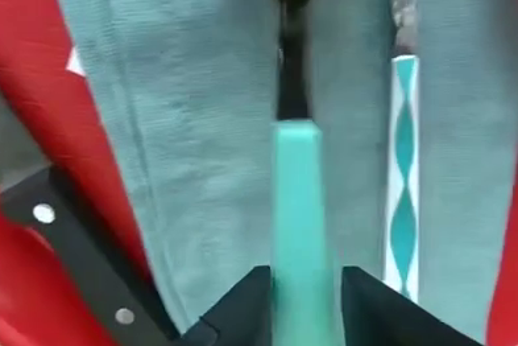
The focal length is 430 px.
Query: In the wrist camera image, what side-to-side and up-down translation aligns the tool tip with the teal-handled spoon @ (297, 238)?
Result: 0.5 cm left, 1.8 cm up.
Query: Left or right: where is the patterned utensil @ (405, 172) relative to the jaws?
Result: Right.
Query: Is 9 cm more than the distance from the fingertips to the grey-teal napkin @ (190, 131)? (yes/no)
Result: Yes.
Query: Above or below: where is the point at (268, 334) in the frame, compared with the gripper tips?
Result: Below.
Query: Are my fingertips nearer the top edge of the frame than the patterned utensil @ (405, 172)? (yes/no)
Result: No.
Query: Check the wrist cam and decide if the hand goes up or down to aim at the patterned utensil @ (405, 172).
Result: Up.
